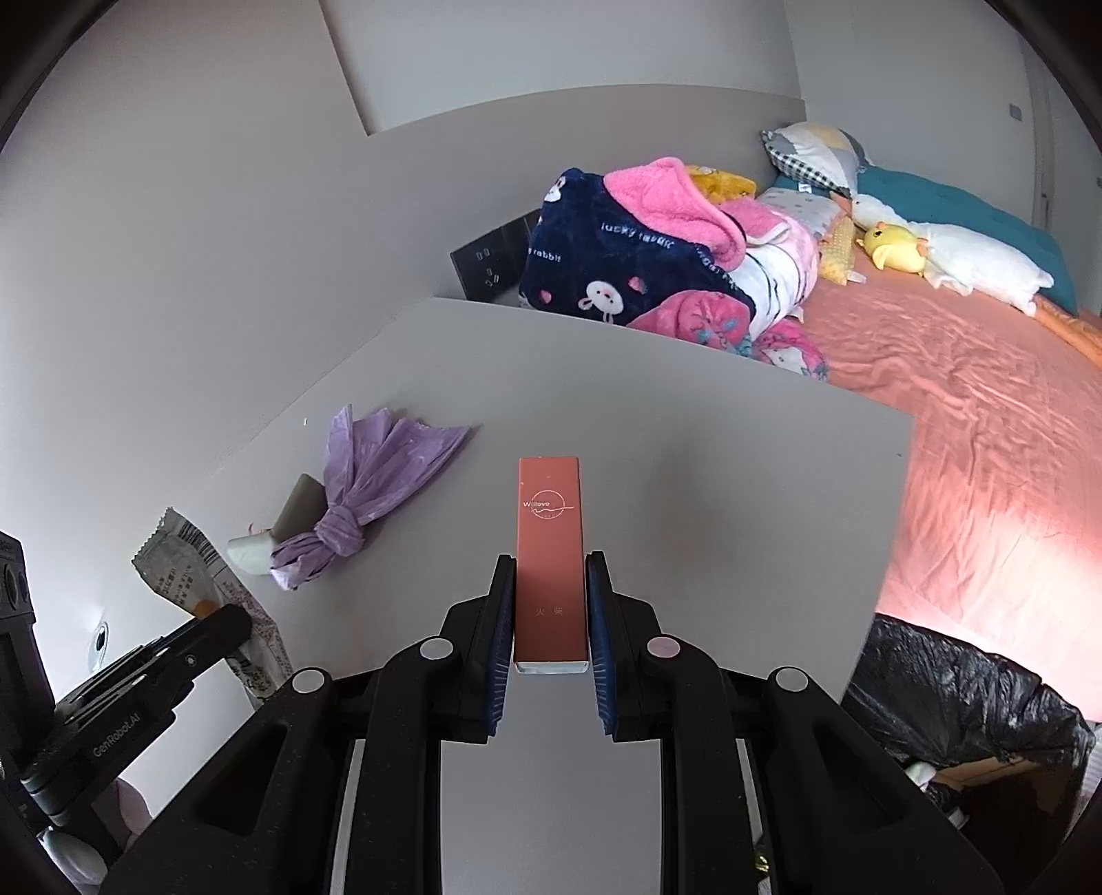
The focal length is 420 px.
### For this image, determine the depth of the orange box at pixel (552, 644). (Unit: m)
0.099 m

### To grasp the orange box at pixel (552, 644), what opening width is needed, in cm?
1.8 cm

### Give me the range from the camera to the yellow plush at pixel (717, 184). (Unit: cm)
51.0 cm

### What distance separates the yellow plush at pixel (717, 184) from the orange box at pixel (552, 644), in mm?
676 mm

